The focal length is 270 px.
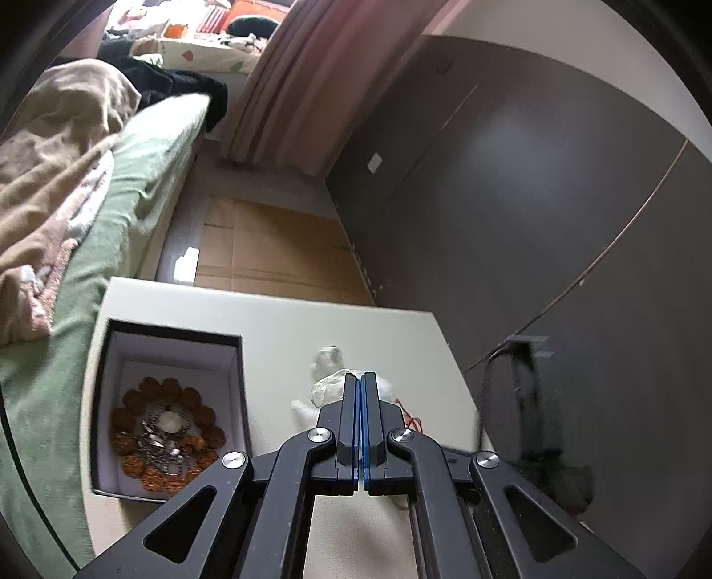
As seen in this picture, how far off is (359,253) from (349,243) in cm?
10.1

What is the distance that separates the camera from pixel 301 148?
4.273ft

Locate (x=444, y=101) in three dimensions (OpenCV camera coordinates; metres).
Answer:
(0.343, -0.829, 0.818)

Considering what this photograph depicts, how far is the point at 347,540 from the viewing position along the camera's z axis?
16.4 centimetres

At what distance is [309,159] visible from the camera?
4.485 feet

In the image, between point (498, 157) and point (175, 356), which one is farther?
point (498, 157)

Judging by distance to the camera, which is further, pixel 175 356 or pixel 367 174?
pixel 367 174

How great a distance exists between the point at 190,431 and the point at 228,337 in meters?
0.076

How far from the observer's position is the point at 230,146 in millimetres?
1122

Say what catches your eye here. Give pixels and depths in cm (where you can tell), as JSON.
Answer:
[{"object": "dark wardrobe wall", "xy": [534, 201], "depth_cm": 57.4}, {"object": "clear plastic bag", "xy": [329, 383]}, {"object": "brown bead bracelet", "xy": [165, 432]}, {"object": "black jewelry box", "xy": [169, 410], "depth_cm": 15.2}]

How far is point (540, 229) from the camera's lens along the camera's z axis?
56.4cm

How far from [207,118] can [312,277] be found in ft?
2.705

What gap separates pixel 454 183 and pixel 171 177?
2.759 ft

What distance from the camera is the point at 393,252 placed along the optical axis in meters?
1.027

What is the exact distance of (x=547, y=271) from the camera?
54.8cm

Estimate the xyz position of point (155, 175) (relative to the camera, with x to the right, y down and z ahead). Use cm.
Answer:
(-36.4, -24.1, 34.8)

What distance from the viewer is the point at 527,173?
0.583 metres

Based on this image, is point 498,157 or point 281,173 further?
point 281,173
